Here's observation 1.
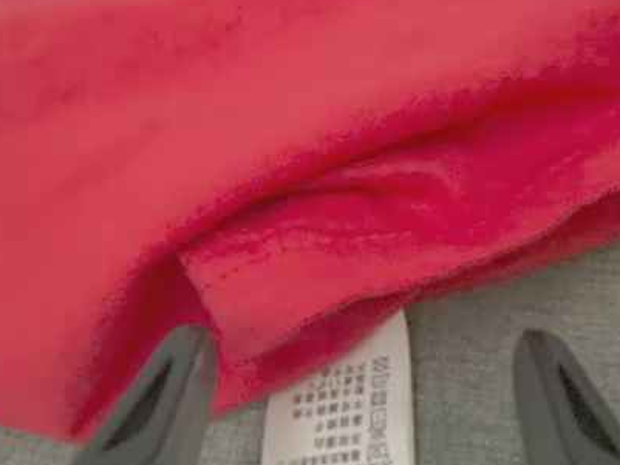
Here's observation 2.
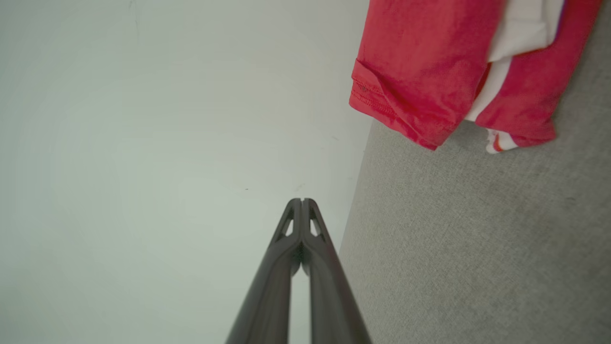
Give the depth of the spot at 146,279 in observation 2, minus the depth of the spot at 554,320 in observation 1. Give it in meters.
0.363 m.
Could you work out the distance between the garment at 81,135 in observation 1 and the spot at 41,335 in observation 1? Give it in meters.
About 0.036 m.
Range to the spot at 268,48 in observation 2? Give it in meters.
About 0.371 m.
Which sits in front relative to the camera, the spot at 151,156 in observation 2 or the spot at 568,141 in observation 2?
The spot at 568,141 in observation 2.
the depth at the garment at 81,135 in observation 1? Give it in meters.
About 0.135 m.
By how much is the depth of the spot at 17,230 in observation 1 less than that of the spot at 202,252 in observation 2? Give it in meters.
0.335 m.
